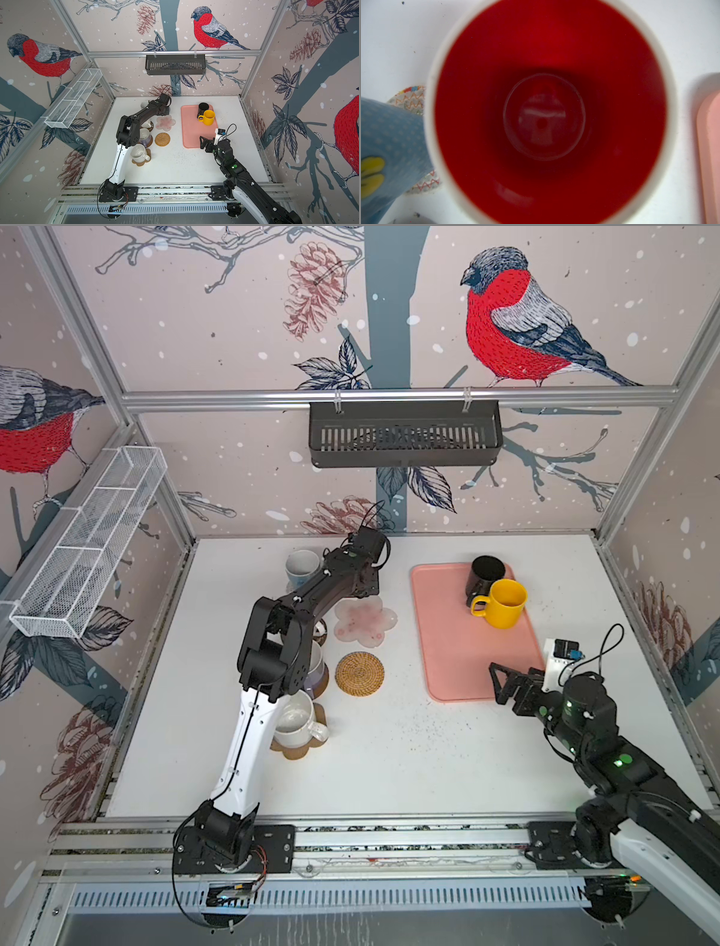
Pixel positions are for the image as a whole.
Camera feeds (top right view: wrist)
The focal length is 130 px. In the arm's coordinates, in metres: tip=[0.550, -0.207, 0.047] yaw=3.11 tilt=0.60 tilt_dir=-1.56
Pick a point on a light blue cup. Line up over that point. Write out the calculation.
Light blue cup: pixel (390, 145)
Spot straight below the gripper: (539, 168)
Gap right in the image ≈ -0.085 m
Gap up in the image ≈ 0.028 m
Image right, in the arm's axes = (cos(yaw), sin(yaw)) = (cos(3.11), sin(3.11)) = (-1.000, 0.032)
Image up, in the arm's axes = (-sin(yaw), cos(yaw)) = (-0.032, -1.000)
Move = gap right · image right + gap up · image up = -0.085 · (-1.000, 0.032) + 0.028 · (-0.032, -1.000) = (0.084, -0.031) m
Target = tip + move = (0.550, -0.207) + (0.084, -0.031) = (0.634, -0.238) m
Distance to move = √(0.084² + (-0.031)²) = 0.090 m
Already lined up (within 0.02 m)? 0.090 ≥ 0.02, so no
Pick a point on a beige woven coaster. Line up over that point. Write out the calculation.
Beige woven coaster: pixel (413, 99)
Spot straight below the gripper: (539, 168)
Gap right in the image ≈ -0.132 m
Gap up in the image ≈ 0.065 m
Image right, in the arm's axes = (cos(yaw), sin(yaw)) = (cos(3.11), sin(3.11)) = (-1.000, 0.032)
Image up, in the arm's axes = (-sin(yaw), cos(yaw)) = (-0.032, -1.000)
Move = gap right · image right + gap up · image up = -0.132 · (-1.000, 0.032) + 0.065 · (-0.032, -1.000) = (0.130, -0.069) m
Target = tip + move = (0.550, -0.207) + (0.130, -0.069) = (0.680, -0.276) m
Distance to move = √(0.130² + (-0.069)²) = 0.147 m
Already lined up (within 0.02 m)? 0.147 ≥ 0.02, so no
